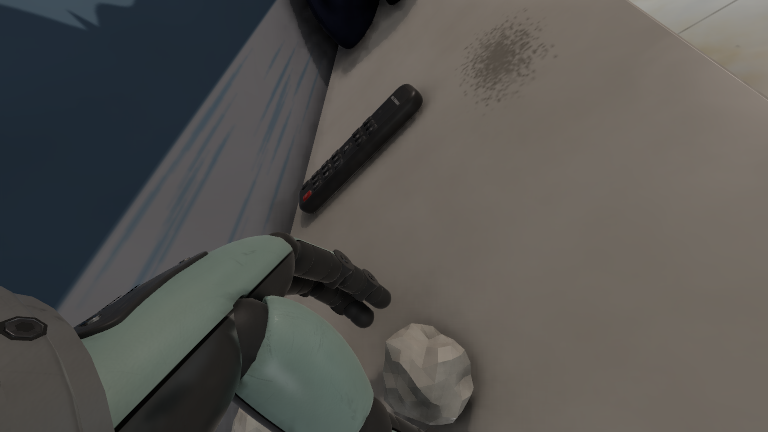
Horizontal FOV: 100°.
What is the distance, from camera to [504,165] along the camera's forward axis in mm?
207

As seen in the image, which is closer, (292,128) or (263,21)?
(292,128)

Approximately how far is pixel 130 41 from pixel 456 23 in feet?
1.143

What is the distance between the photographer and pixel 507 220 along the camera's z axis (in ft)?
0.605

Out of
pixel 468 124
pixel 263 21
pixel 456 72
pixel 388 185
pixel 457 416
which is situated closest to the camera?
pixel 457 416

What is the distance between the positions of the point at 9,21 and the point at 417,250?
376 mm

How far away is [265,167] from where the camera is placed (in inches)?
16.30

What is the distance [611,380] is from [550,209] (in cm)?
8.1

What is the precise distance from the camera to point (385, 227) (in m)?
0.258

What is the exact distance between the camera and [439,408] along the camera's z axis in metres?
0.134

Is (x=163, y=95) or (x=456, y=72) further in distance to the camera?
(x=163, y=95)

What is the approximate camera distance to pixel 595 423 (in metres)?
0.116

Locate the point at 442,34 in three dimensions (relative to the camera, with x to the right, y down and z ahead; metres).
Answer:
(0.067, -0.208, 0.374)

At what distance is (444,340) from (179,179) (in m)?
0.298

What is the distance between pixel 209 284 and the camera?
0.233 feet

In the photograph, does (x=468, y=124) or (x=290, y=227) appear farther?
(x=290, y=227)

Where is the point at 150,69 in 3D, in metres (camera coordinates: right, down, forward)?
(-0.248, -0.155, 0.346)

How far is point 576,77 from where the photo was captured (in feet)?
0.671

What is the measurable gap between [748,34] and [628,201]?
782 millimetres

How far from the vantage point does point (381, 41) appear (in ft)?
1.696

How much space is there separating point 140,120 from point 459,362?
35.4cm

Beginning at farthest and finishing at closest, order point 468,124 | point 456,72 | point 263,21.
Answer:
point 263,21 → point 456,72 → point 468,124

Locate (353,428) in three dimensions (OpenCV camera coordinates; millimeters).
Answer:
(-7, 49, 75)
